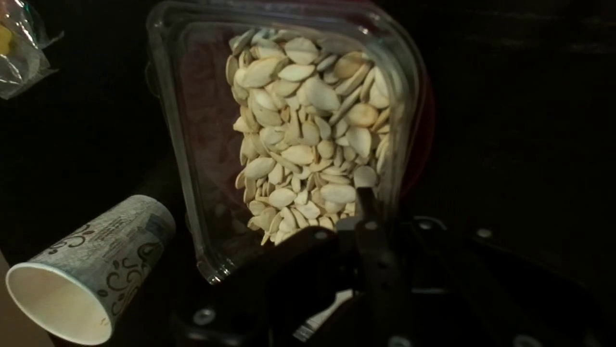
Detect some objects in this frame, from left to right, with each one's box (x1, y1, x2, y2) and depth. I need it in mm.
- clear plastic bag: [0, 0, 60, 99]; 300 mm
- paper cup: [6, 195, 175, 345]; 319 mm
- pumpkin seed: [225, 55, 239, 86]; 176 mm
- pumpkin seed: [244, 157, 275, 180]; 199 mm
- pumpkin seed: [269, 188, 296, 209]; 200 mm
- pumpkin seed: [278, 64, 315, 82]; 168 mm
- pumpkin seed: [281, 145, 314, 165]; 185 mm
- pumpkin seed: [284, 37, 319, 65]; 164 mm
- pumpkin seed: [295, 201, 320, 220]; 197 mm
- pumpkin seed: [304, 76, 340, 111]; 168 mm
- pumpkin seed: [316, 54, 338, 72]; 164 mm
- pumpkin seed: [317, 140, 335, 160]; 179 mm
- pumpkin seed: [321, 184, 356, 204]; 187 mm
- pumpkin seed: [334, 52, 364, 79]; 162 mm
- pumpkin seed: [335, 64, 370, 96]; 165 mm
- pumpkin seed: [345, 103, 379, 128]; 169 mm
- pumpkin seed: [346, 127, 372, 157]; 174 mm
- pumpkin seed: [353, 166, 378, 188]; 181 mm
- pumpkin seed: [359, 67, 377, 103]; 163 mm

